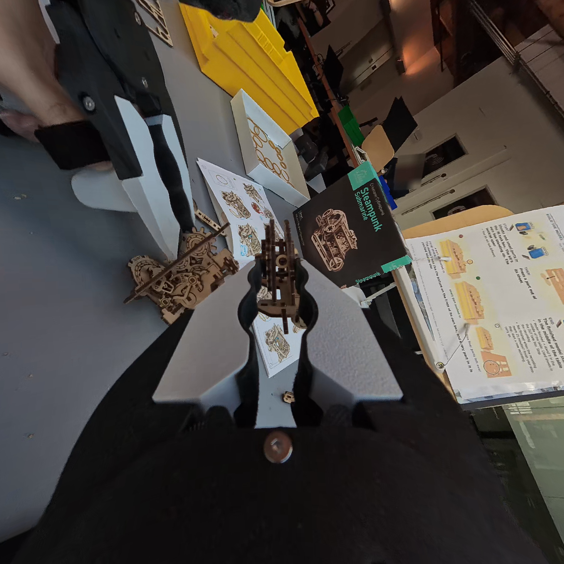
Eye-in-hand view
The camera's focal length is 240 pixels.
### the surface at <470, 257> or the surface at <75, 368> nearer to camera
The surface at <75, 368>

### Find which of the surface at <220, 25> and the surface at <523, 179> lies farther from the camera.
The surface at <523, 179>

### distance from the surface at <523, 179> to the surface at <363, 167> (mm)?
4859 millimetres

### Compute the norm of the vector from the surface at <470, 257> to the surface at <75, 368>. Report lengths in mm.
576 millimetres

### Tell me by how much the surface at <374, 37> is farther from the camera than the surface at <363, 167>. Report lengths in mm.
4401 millimetres

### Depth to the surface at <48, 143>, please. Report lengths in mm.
133 millimetres

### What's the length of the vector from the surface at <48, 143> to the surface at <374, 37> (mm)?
7069 millimetres

